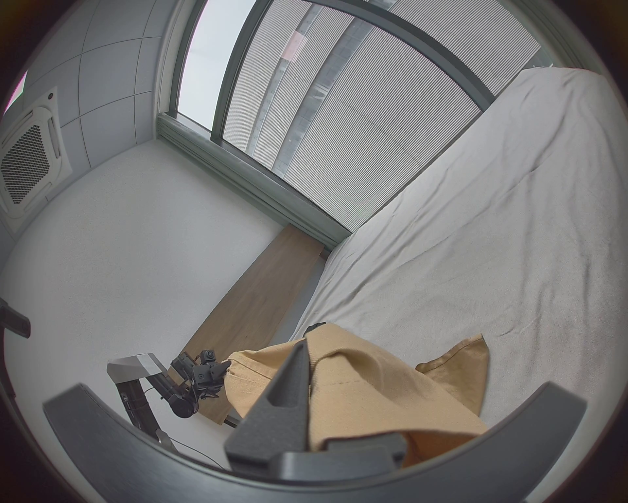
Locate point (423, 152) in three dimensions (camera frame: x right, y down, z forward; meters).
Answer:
(0.714, -0.648, 0.883)

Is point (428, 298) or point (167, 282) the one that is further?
point (167, 282)

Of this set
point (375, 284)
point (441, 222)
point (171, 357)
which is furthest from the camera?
point (171, 357)

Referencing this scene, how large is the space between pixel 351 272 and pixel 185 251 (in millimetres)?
1135

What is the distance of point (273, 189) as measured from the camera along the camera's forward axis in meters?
1.342

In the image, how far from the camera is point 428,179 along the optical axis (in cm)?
71.7

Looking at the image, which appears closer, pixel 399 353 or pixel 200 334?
pixel 399 353

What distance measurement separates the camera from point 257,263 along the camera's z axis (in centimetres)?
120.0

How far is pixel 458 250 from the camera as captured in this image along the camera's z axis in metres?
0.341

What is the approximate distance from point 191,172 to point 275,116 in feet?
3.333

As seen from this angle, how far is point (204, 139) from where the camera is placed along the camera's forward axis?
124.4 centimetres

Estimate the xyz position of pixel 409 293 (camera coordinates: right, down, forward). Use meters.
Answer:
(0.263, 0.114, 0.418)

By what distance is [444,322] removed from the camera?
0.273 meters

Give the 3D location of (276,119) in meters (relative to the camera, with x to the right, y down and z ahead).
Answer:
(-0.293, -1.046, 1.109)

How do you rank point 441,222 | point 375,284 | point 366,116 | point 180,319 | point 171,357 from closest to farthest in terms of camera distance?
point 441,222 → point 375,284 → point 171,357 → point 180,319 → point 366,116

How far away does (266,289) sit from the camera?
1.120 metres

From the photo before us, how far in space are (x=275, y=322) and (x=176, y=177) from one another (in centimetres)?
161.6

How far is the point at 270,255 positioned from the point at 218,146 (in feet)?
3.704

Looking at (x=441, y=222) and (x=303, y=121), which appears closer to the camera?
(x=441, y=222)

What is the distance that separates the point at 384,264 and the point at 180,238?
1.354m

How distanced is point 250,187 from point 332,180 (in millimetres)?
720

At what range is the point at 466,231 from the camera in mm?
346

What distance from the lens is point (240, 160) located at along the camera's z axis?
1.304 metres
